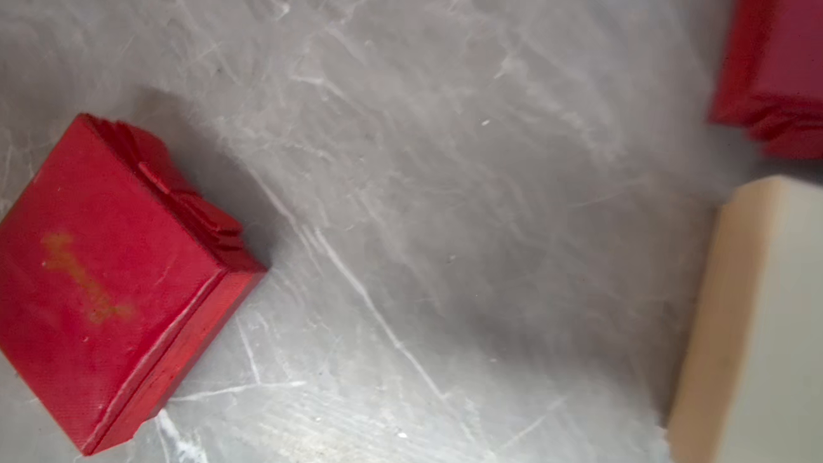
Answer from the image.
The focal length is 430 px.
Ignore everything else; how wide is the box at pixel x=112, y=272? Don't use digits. nine centimetres
